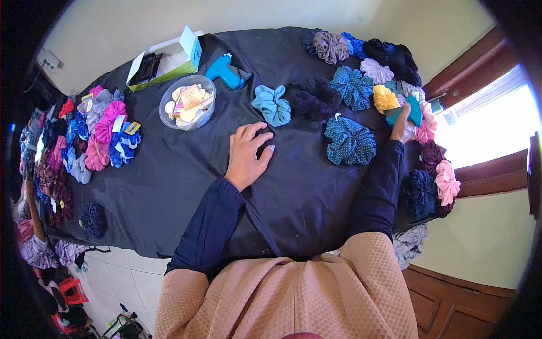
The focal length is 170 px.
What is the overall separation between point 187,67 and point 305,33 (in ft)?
1.338

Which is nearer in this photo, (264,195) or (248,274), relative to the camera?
(248,274)

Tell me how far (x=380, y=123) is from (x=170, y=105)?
0.579 m

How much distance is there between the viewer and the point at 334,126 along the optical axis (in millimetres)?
393

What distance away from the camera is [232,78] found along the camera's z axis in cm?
38.9

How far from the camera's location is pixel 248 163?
0.336 metres

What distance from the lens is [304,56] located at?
0.449m

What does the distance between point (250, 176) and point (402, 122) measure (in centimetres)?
42.1

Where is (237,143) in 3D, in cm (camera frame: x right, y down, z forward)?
(-7.9, -6.5, 34.8)

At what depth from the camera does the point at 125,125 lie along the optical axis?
345mm

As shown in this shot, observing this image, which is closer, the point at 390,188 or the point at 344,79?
the point at 390,188

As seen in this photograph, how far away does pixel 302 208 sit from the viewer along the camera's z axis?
0.379 m

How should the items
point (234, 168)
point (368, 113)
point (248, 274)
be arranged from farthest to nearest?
point (368, 113), point (234, 168), point (248, 274)

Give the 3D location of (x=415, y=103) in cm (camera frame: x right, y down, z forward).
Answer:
(41.2, -21.1, 35.2)

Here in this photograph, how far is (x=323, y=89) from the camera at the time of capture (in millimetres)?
379

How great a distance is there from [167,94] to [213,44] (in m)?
0.263

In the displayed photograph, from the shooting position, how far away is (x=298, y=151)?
1.303ft

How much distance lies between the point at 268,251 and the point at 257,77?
438mm

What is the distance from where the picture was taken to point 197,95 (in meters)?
0.369

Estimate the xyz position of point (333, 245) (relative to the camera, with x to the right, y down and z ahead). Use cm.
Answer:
(13.8, 16.9, 37.6)

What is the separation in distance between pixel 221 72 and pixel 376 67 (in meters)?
0.499

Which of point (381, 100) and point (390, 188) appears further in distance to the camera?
point (381, 100)

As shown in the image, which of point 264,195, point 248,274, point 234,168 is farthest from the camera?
point 264,195
